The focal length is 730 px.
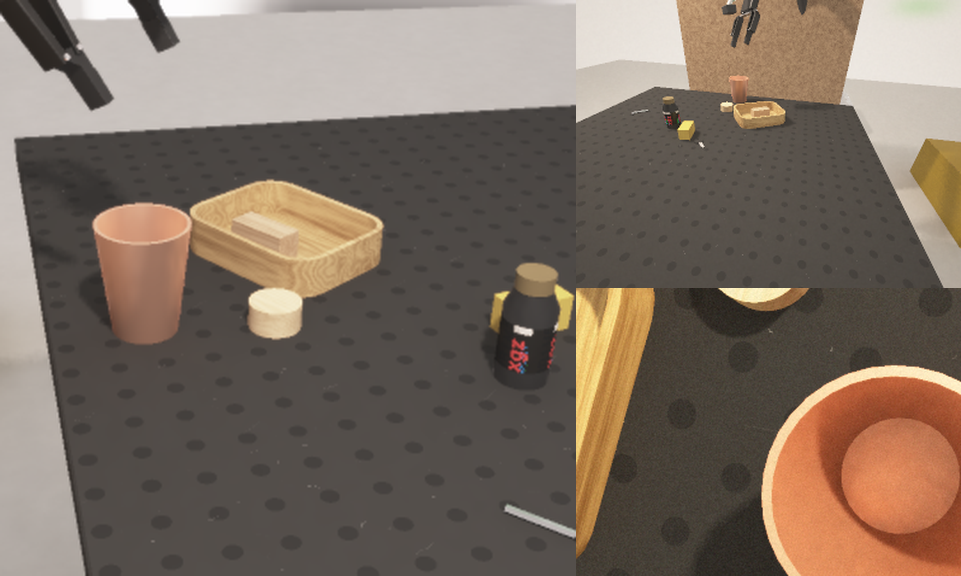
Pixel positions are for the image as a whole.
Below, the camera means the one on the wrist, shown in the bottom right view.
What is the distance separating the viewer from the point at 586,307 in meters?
0.324

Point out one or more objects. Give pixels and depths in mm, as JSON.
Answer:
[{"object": "cup", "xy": [896, 498], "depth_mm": 297}]

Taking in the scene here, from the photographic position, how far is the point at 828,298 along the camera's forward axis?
305mm

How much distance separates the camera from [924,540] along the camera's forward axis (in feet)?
0.918

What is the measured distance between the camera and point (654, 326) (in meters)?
0.321

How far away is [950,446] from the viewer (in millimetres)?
292
